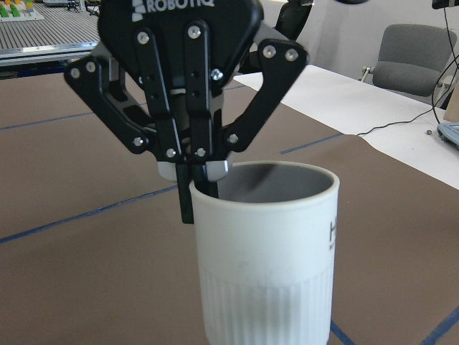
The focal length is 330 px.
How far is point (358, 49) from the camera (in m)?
2.70
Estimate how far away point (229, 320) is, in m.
0.18
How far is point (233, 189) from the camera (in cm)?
22.4
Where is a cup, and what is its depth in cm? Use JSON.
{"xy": [265, 273], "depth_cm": 16.3}
